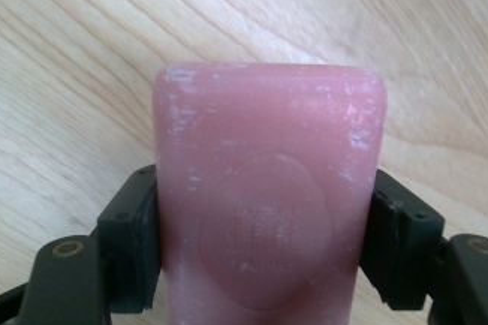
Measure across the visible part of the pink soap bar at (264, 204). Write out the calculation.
True span: about 4.5 cm
Edge pixels: (159, 203), (367, 206)
Span in the image = sqrt((367 - 159)^2 + (206 - 203)^2) = 208 px
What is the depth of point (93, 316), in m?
0.051
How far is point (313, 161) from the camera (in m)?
0.065
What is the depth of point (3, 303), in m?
0.061
